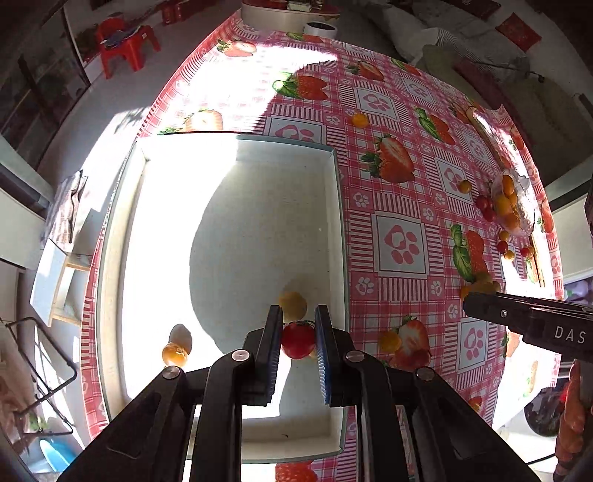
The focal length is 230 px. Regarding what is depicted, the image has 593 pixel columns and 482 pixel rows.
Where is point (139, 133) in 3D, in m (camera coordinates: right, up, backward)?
(-0.179, 0.135, -0.185)

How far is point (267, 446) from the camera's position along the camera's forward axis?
14.6 cm

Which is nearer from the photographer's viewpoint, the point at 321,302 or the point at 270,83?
the point at 321,302

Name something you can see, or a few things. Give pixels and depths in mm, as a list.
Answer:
- white tray (335, 207): 201 mm
- yellowish round fruit (292, 304): 174 mm
- red cherry tomato (297, 339): 111 mm

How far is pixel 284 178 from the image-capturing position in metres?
0.222

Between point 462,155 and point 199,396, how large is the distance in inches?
18.54

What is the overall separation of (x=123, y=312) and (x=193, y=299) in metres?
0.074

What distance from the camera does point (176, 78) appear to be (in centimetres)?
20.4

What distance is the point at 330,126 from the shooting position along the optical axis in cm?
26.1

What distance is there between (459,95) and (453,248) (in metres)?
0.503

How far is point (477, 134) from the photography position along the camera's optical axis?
0.353 m

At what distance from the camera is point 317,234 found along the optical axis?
213mm

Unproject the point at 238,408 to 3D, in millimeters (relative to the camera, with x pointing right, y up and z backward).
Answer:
(-17, -45, -53)

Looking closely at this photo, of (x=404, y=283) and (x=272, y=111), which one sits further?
(x=272, y=111)

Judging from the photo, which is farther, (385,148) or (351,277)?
(385,148)

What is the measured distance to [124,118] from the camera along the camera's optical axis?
0.812m

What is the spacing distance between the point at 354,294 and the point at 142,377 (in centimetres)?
21.5

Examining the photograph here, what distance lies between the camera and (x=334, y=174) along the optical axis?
204mm
